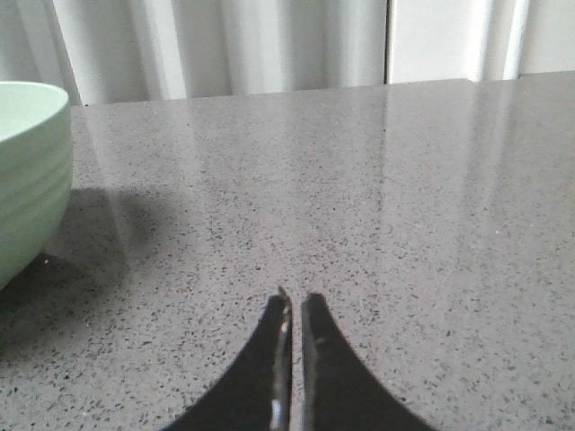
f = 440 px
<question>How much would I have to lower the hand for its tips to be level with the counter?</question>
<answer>7.1 cm</answer>
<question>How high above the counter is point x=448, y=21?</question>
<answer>8.0 cm</answer>
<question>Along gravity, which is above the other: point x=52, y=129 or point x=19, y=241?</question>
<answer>point x=52, y=129</answer>
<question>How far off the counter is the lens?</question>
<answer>15.5 cm</answer>
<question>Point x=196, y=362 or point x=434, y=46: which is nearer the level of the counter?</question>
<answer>point x=196, y=362</answer>
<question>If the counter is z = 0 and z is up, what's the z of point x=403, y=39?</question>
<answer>6.0 cm</answer>
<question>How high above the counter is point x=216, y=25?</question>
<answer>9.0 cm</answer>
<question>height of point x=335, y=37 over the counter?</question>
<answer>6.6 cm</answer>
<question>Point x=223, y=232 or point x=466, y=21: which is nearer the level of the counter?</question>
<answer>point x=223, y=232</answer>
